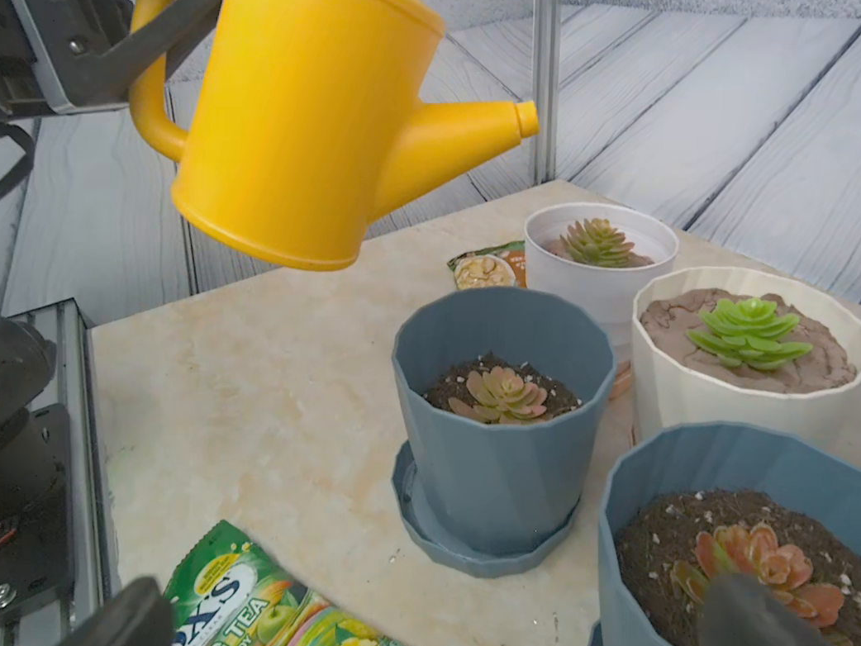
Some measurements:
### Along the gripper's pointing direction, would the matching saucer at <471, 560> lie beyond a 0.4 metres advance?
nope

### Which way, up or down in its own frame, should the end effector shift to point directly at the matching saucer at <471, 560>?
For pointing at the matching saucer at <471, 560>, the required vertical shift in gripper coordinates is down.

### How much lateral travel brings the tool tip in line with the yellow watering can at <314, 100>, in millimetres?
Around 54 millimetres to the left.

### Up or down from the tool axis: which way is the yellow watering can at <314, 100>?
For pointing at the yellow watering can at <314, 100>, the required vertical shift in the tool frame is up.

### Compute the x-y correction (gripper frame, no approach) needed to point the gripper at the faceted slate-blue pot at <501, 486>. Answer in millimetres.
It's 31 millimetres to the right and 153 millimetres down.

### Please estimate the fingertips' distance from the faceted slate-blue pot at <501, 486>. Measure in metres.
0.228 metres.

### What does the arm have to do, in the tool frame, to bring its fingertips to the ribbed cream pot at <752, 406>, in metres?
In the end effector's own frame, reaching the ribbed cream pot at <752, 406> takes a move of 0.164 metres to the right, 0.107 metres down and 0.175 metres forward.

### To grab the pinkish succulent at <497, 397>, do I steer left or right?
Right, I think.

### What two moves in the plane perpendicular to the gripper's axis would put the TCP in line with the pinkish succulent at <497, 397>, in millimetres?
To line the gripper up with the pinkish succulent at <497, 397> in its own frame, it should move 33 millimetres to the right and 143 millimetres down.

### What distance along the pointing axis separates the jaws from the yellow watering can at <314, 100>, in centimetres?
Approximately 16.6 centimetres.

